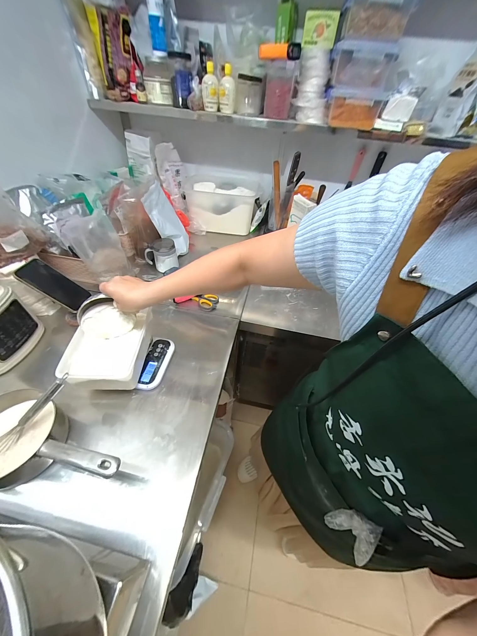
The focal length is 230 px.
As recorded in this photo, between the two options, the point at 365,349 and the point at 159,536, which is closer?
the point at 365,349

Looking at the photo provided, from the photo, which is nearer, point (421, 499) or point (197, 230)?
point (421, 499)

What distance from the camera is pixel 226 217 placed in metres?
1.080

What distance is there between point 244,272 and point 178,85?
2.767ft

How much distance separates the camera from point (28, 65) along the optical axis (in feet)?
2.617

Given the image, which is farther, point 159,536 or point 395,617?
point 395,617

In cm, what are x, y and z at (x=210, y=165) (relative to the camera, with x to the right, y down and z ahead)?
(-14.1, -76.4, 113.0)

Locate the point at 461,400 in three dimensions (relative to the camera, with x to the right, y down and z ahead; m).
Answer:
(0.162, 0.060, 0.164)

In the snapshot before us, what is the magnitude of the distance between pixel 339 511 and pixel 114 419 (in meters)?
0.467

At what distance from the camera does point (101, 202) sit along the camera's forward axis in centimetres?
78.8

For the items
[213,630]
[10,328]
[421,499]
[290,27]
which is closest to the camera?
[421,499]

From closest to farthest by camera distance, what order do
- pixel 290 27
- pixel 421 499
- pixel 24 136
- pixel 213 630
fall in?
pixel 421 499 < pixel 290 27 < pixel 213 630 < pixel 24 136

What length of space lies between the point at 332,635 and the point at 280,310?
122.2 cm

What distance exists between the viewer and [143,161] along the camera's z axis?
3.476 ft

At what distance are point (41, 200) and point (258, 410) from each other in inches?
53.43

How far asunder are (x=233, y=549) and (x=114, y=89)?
6.052 ft

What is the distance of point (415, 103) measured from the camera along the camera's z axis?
27.14 inches

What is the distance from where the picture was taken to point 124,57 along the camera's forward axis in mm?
758

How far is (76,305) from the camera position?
2.004 feet

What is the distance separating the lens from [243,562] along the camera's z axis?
0.937 metres

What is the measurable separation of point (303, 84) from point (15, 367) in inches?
48.70

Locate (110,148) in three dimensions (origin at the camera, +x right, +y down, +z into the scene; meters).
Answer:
(-0.614, -0.813, 1.082)

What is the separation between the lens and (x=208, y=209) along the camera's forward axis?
3.621 ft
